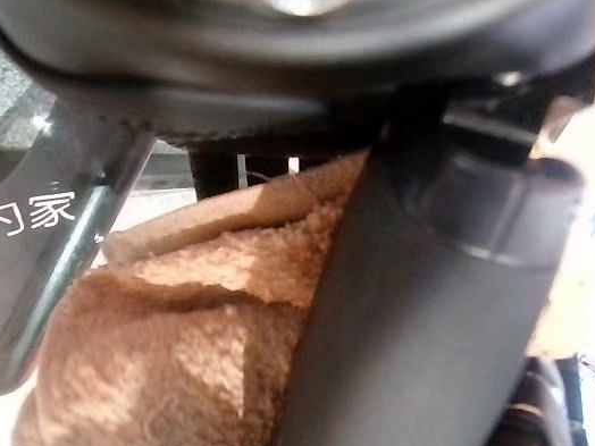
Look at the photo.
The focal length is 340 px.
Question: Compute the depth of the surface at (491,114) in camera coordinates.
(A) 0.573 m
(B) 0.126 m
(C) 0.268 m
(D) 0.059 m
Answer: D

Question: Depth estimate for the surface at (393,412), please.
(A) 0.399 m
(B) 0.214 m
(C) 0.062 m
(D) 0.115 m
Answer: C

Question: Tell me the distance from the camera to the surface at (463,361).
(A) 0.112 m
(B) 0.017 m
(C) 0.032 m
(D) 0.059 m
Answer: D

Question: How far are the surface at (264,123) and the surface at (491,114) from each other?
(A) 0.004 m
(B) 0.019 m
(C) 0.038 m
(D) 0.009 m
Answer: C

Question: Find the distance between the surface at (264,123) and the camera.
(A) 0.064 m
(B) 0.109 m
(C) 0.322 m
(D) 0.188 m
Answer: A

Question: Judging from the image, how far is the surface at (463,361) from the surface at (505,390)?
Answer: 0.011 m

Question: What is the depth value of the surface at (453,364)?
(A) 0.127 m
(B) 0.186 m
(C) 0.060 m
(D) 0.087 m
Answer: C

